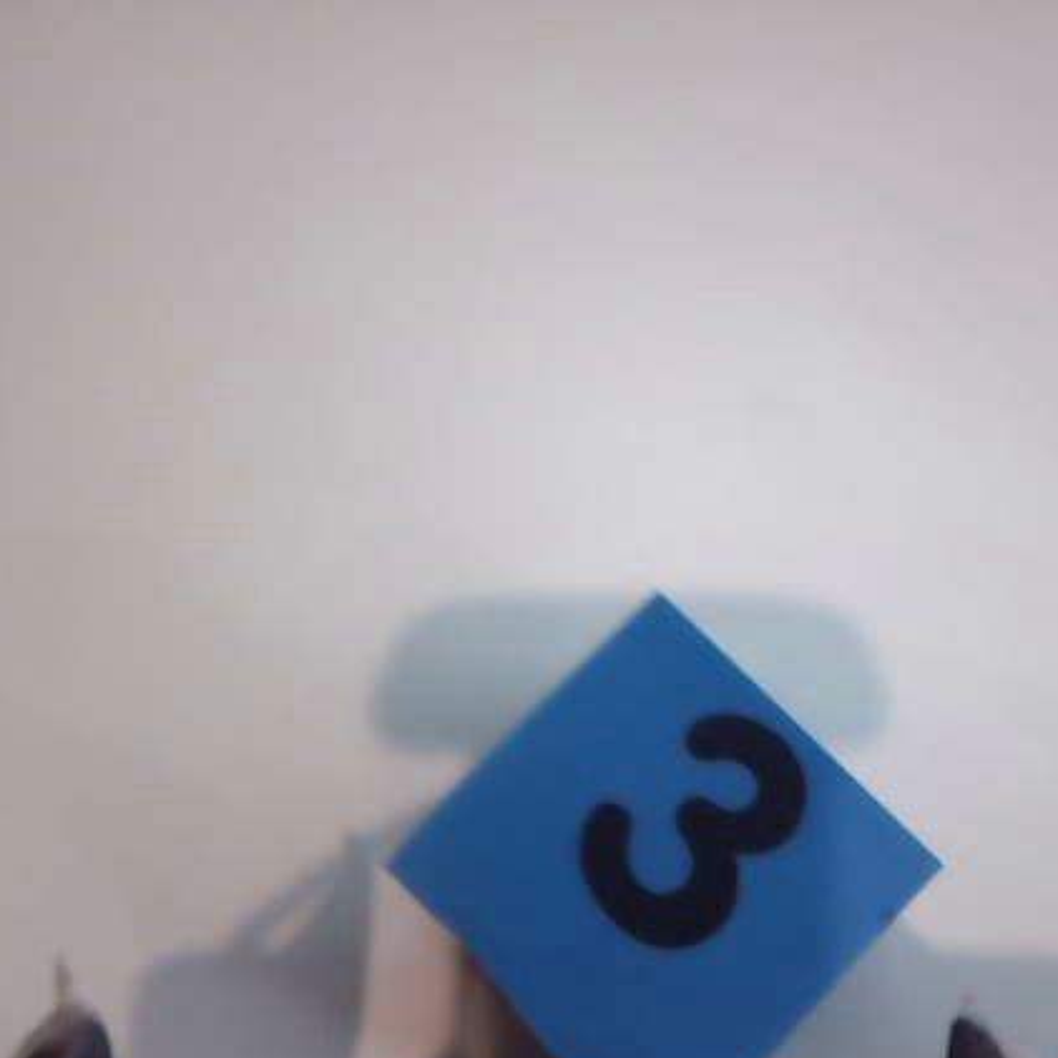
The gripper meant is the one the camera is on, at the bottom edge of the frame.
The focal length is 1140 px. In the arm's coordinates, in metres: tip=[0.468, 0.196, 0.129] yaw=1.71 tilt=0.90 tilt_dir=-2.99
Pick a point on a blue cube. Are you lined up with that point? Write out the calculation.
Blue cube: pixel (669, 873)
Going straight down, the gripper lands at: (564, 1037)
Gap right in the picture ≈ 0.013 m
Gap up in the picture ≈ 0.019 m
Picture right, in the arm's axes = (cos(yaw), sin(yaw)) = (cos(1.71), sin(1.71)) = (-0.139, 0.990)
Picture up, in the arm's axes = (-sin(yaw), cos(yaw)) = (-0.990, -0.139)
Move = gap right × picture right + gap up × picture up = 0.013 × (-0.139, 0.990) + 0.019 × (-0.990, -0.139) = (-0.021, 0.010) m
Target = tip + move = (0.468, 0.196) + (-0.021, 0.010) = (0.447, 0.206) m
Length of the move = √((-0.021)² + 0.010²) = 0.023 m
Lined up (within 0.02 m)? 0.023 ≥ 0.02, so no
